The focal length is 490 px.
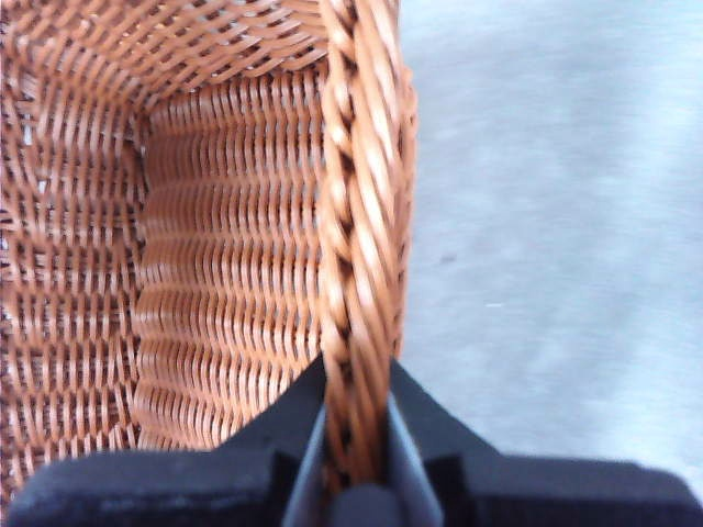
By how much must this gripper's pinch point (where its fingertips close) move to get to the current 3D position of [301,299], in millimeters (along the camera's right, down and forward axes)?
(-22, -12, 50)

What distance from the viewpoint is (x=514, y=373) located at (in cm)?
25.1

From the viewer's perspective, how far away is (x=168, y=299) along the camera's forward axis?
0.235m

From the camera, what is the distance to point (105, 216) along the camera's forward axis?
0.236 meters

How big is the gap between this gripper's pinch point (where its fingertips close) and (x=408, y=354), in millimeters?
139

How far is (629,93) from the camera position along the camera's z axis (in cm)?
25.6

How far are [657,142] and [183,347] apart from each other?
0.823 feet

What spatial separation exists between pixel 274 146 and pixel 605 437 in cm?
20.3

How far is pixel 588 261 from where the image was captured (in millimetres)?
250

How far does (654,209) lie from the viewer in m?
0.245

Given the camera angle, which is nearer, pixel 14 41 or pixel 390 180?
pixel 390 180

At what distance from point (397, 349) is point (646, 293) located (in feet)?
0.540

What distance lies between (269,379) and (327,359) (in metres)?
0.102

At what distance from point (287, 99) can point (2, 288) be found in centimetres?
13.6

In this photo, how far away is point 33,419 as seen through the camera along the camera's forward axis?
0.691 ft

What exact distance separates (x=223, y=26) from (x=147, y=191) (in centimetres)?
10.7

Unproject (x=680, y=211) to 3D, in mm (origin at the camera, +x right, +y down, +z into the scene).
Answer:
(156, -25, 242)

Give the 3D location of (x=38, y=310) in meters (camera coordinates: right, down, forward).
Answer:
(-0.136, 0.021, 0.211)

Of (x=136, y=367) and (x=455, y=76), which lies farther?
(x=455, y=76)

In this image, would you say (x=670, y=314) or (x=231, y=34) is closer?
(x=231, y=34)

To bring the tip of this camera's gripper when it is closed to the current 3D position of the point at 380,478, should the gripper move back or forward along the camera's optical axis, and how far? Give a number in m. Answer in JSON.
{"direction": "back", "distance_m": 0.034}

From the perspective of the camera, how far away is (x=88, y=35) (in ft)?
0.620

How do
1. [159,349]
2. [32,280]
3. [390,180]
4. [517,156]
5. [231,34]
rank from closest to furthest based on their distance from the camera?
[390,180] → [231,34] → [32,280] → [159,349] → [517,156]

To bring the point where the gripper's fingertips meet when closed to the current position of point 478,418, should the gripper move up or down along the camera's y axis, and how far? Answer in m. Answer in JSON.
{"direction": "down", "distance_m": 0.054}

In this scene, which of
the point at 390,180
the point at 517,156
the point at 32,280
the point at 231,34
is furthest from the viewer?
the point at 517,156

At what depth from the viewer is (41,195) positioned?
0.211 metres

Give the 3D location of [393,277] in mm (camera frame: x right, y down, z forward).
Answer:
(7, 3, 102)
